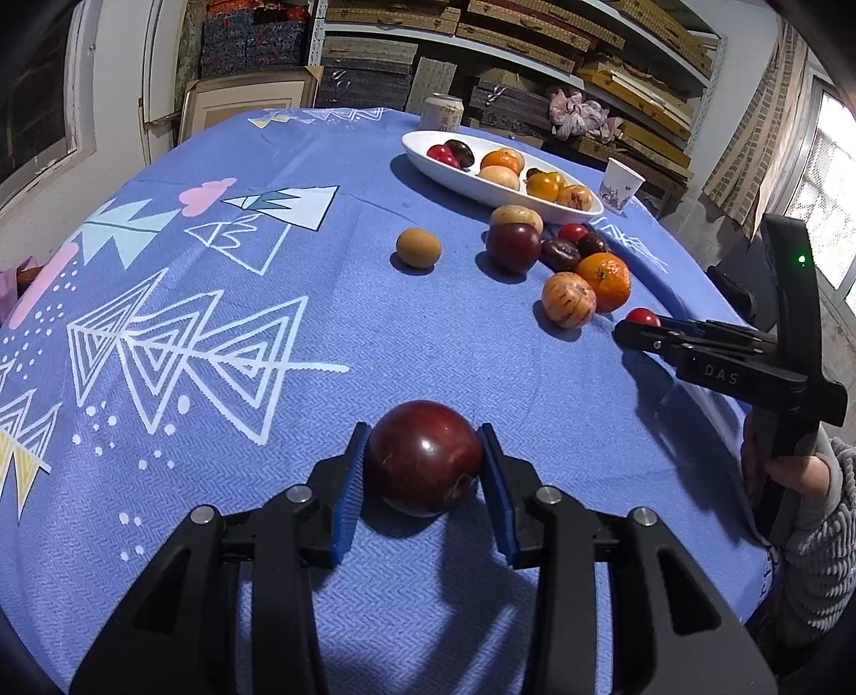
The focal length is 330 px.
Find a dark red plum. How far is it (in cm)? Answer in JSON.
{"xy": [424, 457], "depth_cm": 9.1}
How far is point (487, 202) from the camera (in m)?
0.281
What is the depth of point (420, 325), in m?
0.177
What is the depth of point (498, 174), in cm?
29.1
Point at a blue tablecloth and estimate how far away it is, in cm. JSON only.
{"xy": [268, 481], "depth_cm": 10.6}
